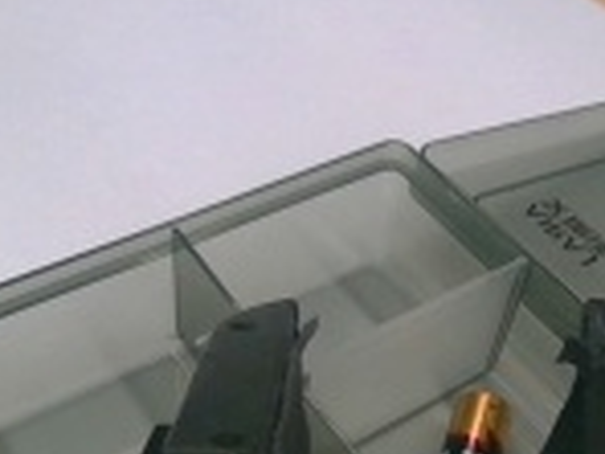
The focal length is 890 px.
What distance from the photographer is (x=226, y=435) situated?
0.239ft

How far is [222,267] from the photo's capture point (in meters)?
0.216

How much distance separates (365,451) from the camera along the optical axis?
8.21 inches

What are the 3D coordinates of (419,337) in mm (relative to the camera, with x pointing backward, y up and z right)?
(-194, -24, 26)

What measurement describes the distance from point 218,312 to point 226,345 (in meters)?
0.104

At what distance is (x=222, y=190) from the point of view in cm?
27.4

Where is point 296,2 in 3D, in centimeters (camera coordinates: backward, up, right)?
(-35.4, 8.6, -0.1)

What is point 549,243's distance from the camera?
0.238m

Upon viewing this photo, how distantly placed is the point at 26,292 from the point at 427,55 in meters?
0.197

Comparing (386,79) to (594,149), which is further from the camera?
(386,79)

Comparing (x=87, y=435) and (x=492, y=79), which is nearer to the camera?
(x=87, y=435)

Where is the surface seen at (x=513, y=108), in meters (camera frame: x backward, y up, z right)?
(-0.316, 0.041, 0.075)

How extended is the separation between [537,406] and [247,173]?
116 mm

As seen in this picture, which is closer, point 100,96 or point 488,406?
point 488,406

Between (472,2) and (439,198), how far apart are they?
0.172 meters

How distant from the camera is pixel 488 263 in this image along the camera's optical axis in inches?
8.35

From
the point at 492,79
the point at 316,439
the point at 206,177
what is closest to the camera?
the point at 316,439

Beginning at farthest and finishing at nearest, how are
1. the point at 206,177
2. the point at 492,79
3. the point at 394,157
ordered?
the point at 492,79
the point at 206,177
the point at 394,157

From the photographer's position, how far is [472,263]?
0.219 metres

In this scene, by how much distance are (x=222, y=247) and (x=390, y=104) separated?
0.120m

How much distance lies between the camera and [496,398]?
204 mm

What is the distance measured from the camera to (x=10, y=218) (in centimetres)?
25.9

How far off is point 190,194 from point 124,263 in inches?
2.99
